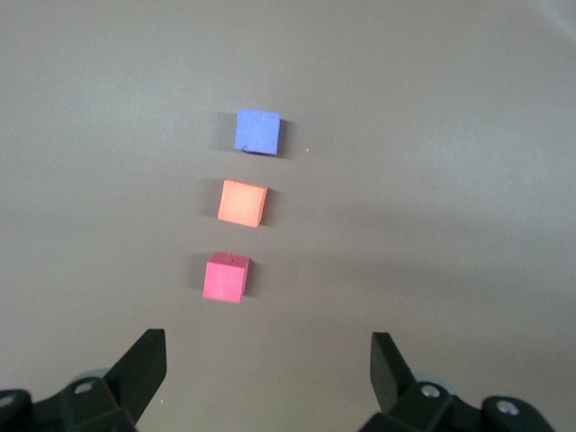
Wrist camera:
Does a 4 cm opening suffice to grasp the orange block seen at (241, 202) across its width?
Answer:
no
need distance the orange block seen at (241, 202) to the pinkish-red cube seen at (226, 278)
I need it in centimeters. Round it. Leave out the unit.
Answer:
12
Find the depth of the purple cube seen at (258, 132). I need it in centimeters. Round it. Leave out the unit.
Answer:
51
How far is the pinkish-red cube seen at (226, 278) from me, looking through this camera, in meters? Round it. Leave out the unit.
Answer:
0.55
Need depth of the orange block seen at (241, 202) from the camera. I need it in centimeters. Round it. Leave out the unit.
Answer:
53
